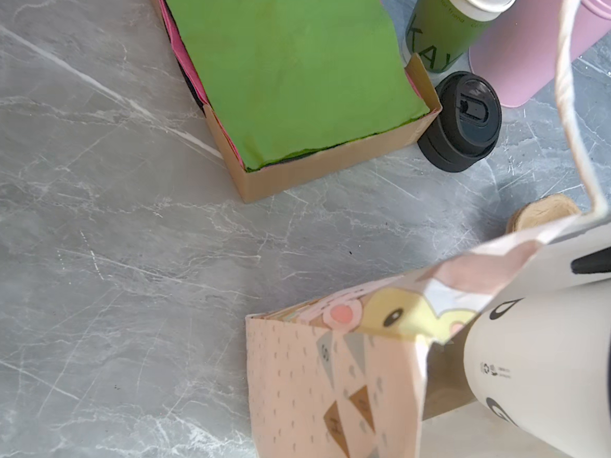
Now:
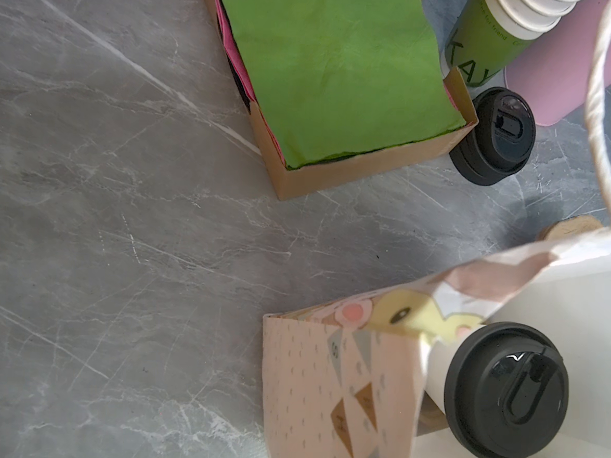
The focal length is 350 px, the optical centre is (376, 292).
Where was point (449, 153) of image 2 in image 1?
[417, 142]
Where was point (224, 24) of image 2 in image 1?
[171, 26]
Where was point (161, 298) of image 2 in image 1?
[128, 312]
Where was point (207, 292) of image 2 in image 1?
[176, 303]
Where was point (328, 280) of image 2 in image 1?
[301, 280]
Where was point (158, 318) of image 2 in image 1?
[126, 334]
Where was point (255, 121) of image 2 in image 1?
[211, 124]
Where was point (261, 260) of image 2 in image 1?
[230, 265]
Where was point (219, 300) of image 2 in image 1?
[189, 310]
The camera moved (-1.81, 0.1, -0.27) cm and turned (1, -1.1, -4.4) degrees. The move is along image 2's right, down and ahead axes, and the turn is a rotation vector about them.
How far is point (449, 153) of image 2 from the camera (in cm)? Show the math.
Match in image 1: (417, 142)
Lens distortion: small, but non-square pixels can throw off triangulation
Depth by eye ≈ 40.7 cm
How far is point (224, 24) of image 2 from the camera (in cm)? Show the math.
Match in image 1: (171, 26)
Lens distortion: small, but non-square pixels can throw off triangulation
Depth by eye ≈ 29.4 cm
